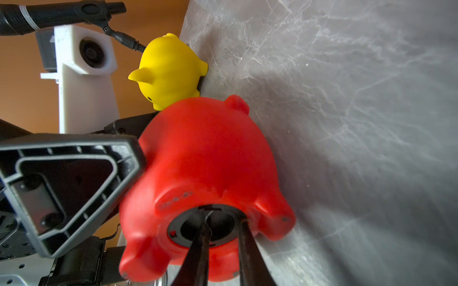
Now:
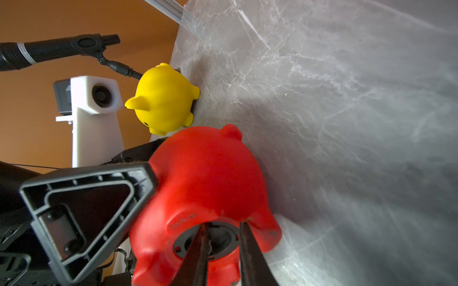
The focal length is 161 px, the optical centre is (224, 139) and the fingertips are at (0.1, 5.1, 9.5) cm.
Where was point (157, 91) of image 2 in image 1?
[161, 61]
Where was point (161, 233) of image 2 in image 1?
[151, 216]
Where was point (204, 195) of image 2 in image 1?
[201, 171]
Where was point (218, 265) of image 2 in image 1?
[220, 252]
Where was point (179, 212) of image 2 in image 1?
[170, 189]
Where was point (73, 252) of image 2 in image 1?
[51, 227]
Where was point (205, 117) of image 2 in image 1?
[211, 95]
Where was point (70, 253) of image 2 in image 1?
[48, 227]
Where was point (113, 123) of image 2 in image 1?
[107, 87]
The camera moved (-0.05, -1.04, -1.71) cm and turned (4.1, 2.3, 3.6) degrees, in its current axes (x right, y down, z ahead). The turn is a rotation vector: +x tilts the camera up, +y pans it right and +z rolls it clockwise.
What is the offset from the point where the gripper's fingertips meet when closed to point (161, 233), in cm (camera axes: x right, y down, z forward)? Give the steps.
Same point in image 1: (151, 216)
Lens distortion: small
With the camera's turn undone = (151, 216) rotated by (-4.1, -2.3, -3.6) degrees = (146, 237)
Disparity in x = 146 - 161 = -15 px
Pixels from centre = 146 - 224 = -78 px
Depth = (focal length * move right - pixels from centre * move ahead) / disparity = (161 * (-0.05) - (-78) * (-1.71)) / (-15) = (-8.05 - 133.38) / (-15) = -141.43 / (-15) = 9.4 cm
Right of the camera ~ -3.7 cm
Down from the camera ~ 5.1 cm
From the fingertips = (right, down, depth) - fingertips = (-3.7, 5.1, 9.4) - (0.1, 5.1, 9.5) = (-3.8, 0.0, -0.1) cm
Would closing now pinch that exact spot? maybe
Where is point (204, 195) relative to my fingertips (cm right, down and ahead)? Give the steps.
Same point in image 1: (201, 171)
Lens distortion: small, but non-square pixels can throw off triangulation
Depth ~ 8.5 cm
Right of the camera ~ -1.0 cm
Down from the camera ~ 2.7 cm
From the fingertips = (right, down, depth) - fingertips = (-1.0, 2.7, 8.5) - (0.1, 5.1, 9.5) = (-1.1, -2.4, -1.0) cm
Would closing now pinch that exact spot? no
